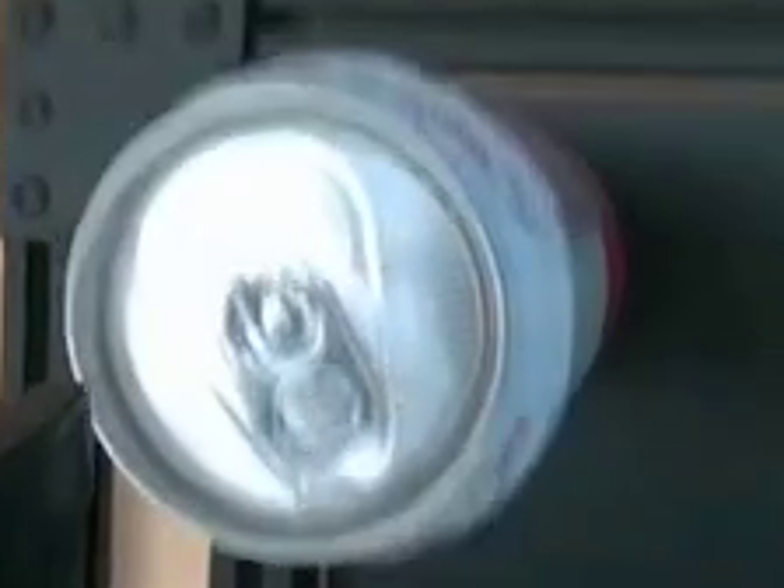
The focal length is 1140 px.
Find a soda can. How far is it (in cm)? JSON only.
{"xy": [344, 260], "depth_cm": 13.0}
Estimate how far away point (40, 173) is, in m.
0.25
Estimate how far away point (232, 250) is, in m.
0.13
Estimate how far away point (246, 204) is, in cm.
13.3
